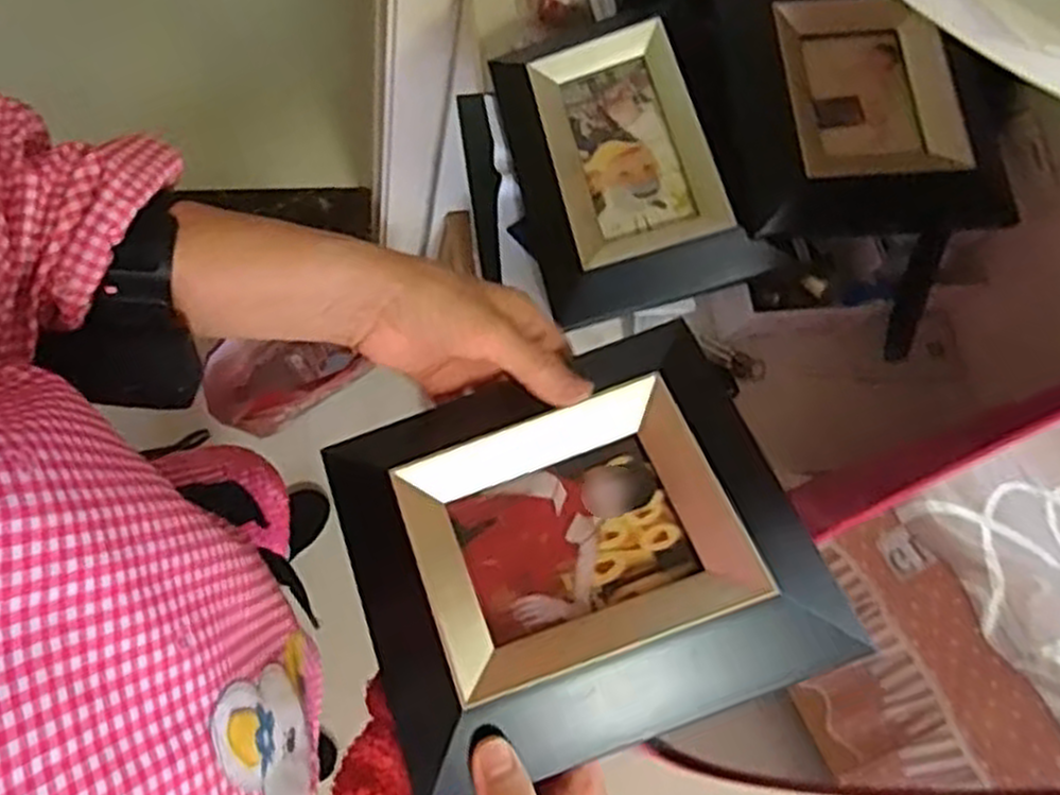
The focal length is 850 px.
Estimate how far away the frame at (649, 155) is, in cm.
65.3
